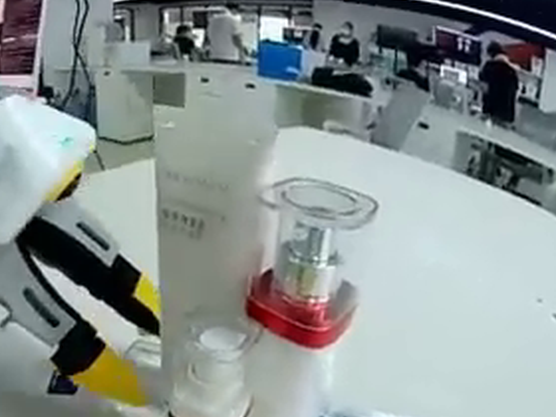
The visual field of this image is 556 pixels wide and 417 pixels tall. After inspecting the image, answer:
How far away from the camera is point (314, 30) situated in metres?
5.24

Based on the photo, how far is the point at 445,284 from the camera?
455 millimetres

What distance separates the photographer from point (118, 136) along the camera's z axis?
11.417 feet

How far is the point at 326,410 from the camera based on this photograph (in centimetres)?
26.1

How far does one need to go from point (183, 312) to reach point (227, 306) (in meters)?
0.03

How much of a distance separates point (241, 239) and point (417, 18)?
5.53m

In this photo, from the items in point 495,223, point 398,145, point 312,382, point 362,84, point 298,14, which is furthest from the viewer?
point 298,14

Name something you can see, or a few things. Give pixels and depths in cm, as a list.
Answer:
- tube [213,207]: 16.2 cm
- small bottle [201,410]: 13.8 cm
- pump bottle [306,326]: 14.3 cm

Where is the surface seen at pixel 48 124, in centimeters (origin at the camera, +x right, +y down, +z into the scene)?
(-9.9, -4.2, 16.8)

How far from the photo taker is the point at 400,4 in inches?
189.57

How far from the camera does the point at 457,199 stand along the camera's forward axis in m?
0.78

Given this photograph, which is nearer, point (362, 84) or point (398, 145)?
point (398, 145)

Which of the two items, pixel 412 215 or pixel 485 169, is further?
pixel 485 169

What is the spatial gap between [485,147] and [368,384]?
3.31 meters

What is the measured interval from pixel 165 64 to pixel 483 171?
2773mm

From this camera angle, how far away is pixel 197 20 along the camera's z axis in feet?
16.81

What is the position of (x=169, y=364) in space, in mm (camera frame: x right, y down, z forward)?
(-53, 79, 196)

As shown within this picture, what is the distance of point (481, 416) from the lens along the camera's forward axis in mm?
273
